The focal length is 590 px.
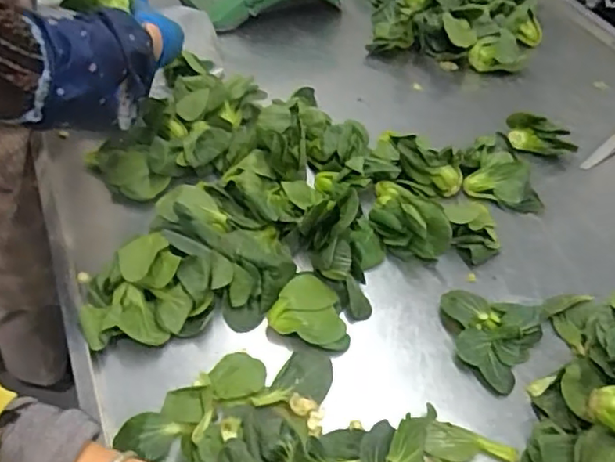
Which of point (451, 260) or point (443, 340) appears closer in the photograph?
point (443, 340)

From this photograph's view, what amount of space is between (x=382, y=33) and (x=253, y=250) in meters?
0.58

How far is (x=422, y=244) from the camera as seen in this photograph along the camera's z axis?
757mm

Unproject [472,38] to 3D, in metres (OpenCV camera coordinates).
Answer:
(0.299, -0.347, 1.071)

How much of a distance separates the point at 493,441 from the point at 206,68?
71.7cm

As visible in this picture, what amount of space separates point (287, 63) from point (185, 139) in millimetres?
325

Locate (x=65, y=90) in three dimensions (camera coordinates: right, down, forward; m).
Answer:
(-0.244, -0.141, 0.597)

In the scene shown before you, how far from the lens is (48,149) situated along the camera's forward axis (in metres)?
0.89

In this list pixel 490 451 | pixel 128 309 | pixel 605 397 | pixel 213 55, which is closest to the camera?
pixel 605 397

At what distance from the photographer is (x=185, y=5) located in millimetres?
1132

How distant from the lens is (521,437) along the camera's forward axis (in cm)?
62.6

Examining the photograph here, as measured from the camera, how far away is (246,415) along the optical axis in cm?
60.2

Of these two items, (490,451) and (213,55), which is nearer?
(490,451)

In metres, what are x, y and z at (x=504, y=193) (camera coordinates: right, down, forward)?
(0.279, -0.053, 0.840)

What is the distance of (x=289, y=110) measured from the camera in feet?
2.82

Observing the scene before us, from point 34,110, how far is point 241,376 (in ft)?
1.13

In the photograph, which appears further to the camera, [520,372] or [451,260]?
[451,260]

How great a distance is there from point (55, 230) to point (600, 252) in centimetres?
71.2

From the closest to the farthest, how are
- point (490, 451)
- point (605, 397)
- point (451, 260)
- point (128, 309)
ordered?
point (605, 397) → point (490, 451) → point (128, 309) → point (451, 260)

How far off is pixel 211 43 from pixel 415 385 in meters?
0.69

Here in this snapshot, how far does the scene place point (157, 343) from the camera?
655mm

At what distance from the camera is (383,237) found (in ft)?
2.56

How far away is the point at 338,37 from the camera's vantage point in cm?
112.6
